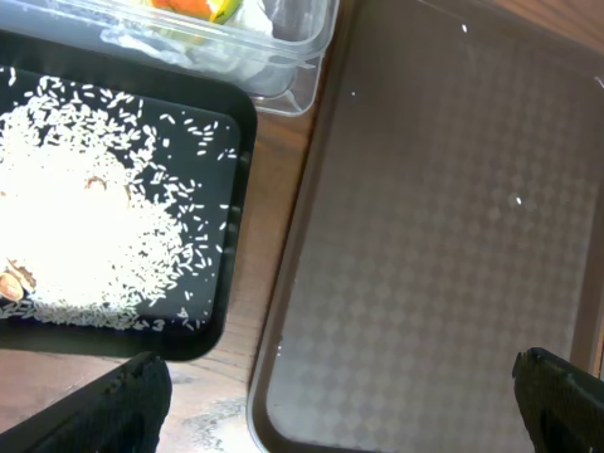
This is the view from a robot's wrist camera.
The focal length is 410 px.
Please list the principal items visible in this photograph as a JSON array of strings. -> ["black tray", "white rice-like grains", "brown tray", "clear plastic container", "black gripper fingers"]
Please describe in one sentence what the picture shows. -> The picture shows a black tray holding white rice-like grains beside an empty brown tray, with part of a clear plastic container at the top and two dark gripper fingers at the lower edges.
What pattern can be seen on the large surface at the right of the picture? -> A faint checkered pattern
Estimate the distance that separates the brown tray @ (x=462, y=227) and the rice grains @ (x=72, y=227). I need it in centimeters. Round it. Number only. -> 31
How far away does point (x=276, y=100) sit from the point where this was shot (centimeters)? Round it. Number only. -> 33
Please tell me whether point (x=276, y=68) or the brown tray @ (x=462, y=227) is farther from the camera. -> brown tray @ (x=462, y=227)
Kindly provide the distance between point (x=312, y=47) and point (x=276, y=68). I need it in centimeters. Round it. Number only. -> 5
